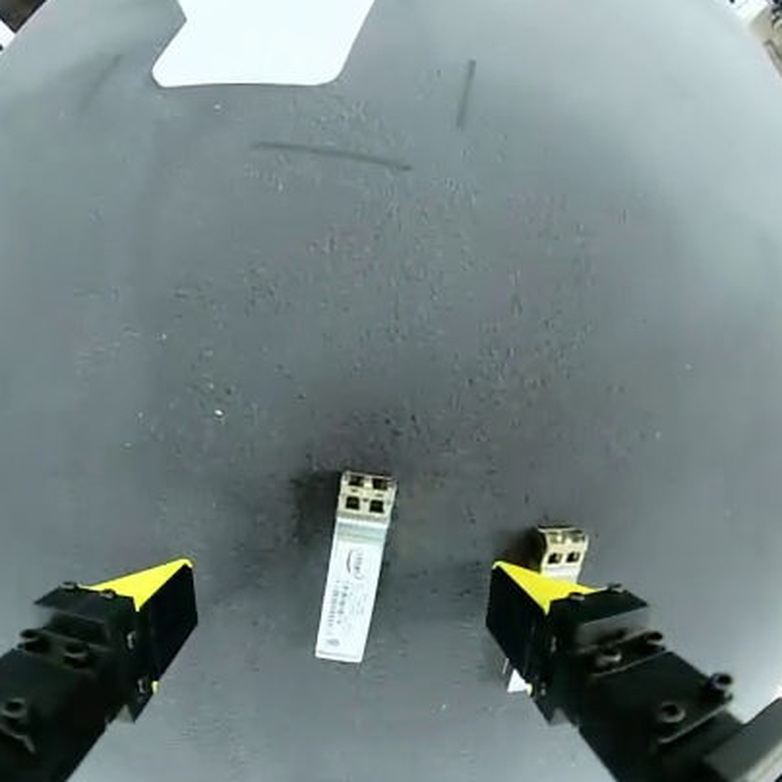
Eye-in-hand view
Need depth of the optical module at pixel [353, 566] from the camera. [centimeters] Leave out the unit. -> 10.5
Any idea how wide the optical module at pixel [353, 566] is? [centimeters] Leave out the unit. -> 1.4
